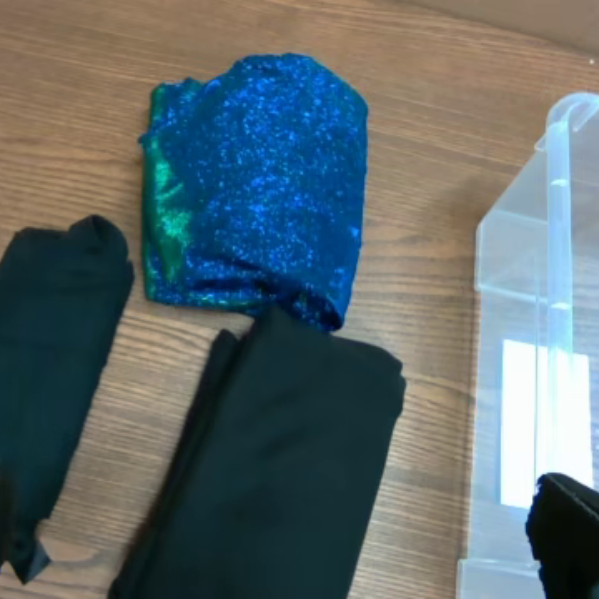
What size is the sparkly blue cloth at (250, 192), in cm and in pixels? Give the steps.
True size ≈ 19.9 cm
Edge pixels: (243, 311), (259, 55)
Size in the image = √((259 - 243)² + (311 - 55)²) = 256 px
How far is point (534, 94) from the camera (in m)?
0.52
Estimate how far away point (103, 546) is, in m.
0.35
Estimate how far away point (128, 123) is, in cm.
45.4
